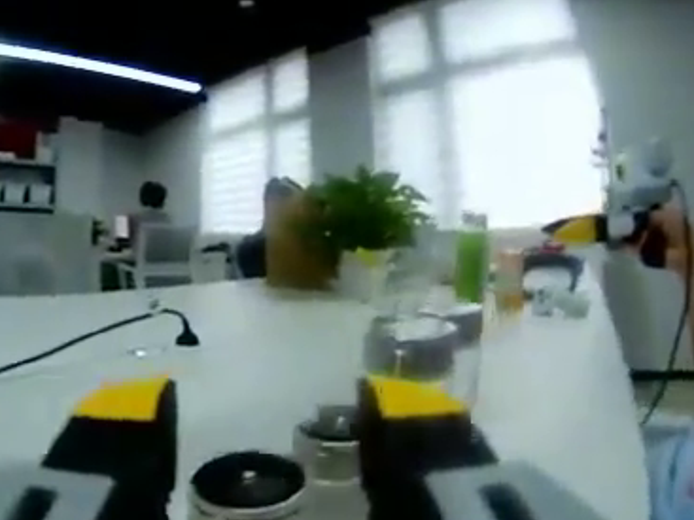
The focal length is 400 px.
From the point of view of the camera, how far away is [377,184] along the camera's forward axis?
1113 millimetres

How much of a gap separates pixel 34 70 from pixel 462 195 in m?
4.617

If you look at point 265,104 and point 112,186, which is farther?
point 112,186

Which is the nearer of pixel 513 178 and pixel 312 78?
pixel 513 178

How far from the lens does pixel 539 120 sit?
222.2 centimetres

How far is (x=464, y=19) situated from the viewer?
2.398 meters

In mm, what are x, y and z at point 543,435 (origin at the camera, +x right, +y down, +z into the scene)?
(178, 156, 293)

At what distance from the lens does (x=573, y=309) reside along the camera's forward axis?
2.331 ft

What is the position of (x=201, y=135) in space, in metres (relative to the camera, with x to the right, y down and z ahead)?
(-1.702, -1.468, 4.274)

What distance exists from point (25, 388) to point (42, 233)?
1.168 meters

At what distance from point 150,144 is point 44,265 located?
459.8 cm

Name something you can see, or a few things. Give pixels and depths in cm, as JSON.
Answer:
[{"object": "seasoning bottle", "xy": [246, 492], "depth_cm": 11.6}]

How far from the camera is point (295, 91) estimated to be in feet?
11.117

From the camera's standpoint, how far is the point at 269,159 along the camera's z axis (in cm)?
363.4

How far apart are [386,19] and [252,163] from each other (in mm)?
1917

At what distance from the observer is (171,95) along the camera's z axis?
449.9 cm

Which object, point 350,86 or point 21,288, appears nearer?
point 21,288

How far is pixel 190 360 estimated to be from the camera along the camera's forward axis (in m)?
0.497
